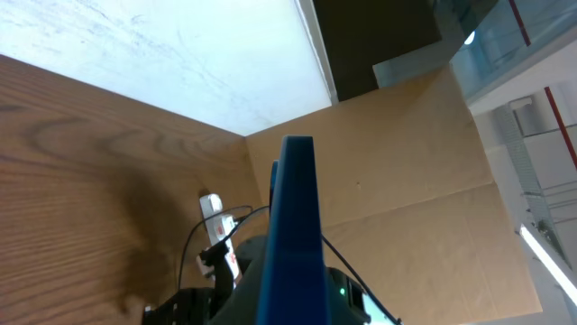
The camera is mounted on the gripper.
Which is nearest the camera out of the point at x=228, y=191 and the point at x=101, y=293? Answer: The point at x=101, y=293.
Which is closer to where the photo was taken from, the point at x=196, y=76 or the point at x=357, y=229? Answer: The point at x=196, y=76.
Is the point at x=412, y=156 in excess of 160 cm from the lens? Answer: No.
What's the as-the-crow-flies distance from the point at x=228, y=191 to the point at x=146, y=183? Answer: 33.8 cm.
